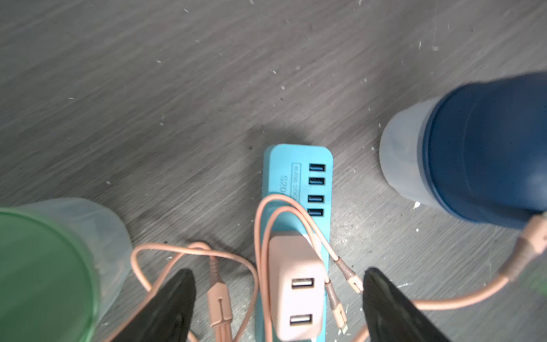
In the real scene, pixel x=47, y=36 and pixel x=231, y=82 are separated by 0.130 m, point to point.
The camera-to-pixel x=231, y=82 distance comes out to 0.183 m.
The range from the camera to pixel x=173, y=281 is 0.087 m.
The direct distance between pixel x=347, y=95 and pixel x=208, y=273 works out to 0.184 m.
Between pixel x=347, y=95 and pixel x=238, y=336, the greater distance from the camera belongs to pixel x=347, y=95.
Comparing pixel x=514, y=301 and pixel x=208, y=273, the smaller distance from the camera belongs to pixel x=208, y=273.
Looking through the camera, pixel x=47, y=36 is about 0.157 m away.
